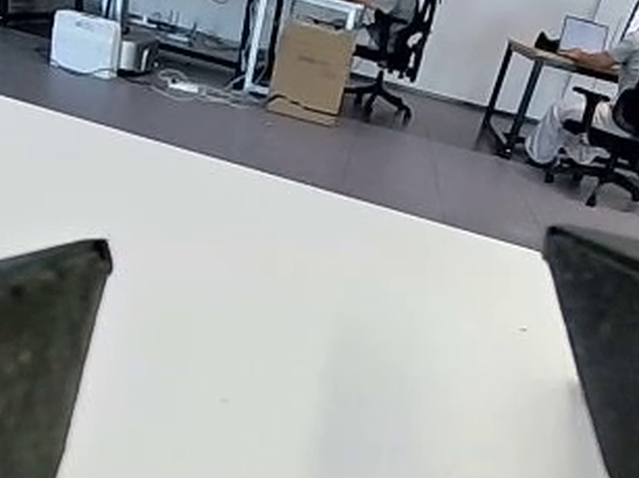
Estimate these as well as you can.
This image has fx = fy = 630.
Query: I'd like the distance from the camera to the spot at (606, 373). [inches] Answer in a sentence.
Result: It's 3.1 inches away.
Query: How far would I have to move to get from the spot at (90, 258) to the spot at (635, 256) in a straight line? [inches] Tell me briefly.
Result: 2.8 inches or so.
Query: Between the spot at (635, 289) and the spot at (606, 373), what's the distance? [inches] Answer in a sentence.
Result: It comes to 0.5 inches.
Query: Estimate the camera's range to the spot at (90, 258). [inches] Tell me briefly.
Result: About 3.5 inches.
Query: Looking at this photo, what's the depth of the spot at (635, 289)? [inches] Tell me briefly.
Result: Looks like 2.9 inches.
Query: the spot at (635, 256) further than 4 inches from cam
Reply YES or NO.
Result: NO
